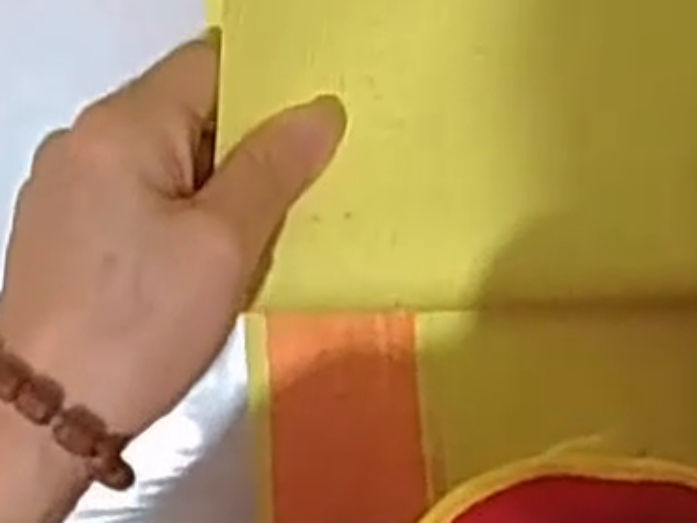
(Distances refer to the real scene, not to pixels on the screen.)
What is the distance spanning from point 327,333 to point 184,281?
0.235 feet

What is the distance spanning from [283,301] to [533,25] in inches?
3.76

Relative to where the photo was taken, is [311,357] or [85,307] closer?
[85,307]

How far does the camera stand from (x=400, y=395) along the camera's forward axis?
14.39 inches

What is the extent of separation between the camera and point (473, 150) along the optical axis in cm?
35.6

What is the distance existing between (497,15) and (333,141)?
53 millimetres

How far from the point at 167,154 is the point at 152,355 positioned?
1.88 inches

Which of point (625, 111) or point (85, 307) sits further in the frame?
point (625, 111)

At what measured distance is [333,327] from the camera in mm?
365

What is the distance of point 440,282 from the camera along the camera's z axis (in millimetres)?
347

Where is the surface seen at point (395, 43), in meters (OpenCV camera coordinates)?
(0.012, -0.056, 0.351)

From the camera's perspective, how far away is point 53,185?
0.32 m

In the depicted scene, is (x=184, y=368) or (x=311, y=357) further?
(x=311, y=357)

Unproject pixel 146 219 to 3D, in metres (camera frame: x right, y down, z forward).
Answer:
(-0.045, -0.009, 0.303)

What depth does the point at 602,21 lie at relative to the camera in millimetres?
354

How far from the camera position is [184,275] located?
0.30 metres

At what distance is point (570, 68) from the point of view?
1.171ft

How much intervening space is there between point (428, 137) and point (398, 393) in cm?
6.8

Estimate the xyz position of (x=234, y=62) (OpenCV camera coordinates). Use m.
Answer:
(-0.028, -0.049, 0.337)

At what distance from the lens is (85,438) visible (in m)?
0.29

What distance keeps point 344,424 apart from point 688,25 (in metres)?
0.14
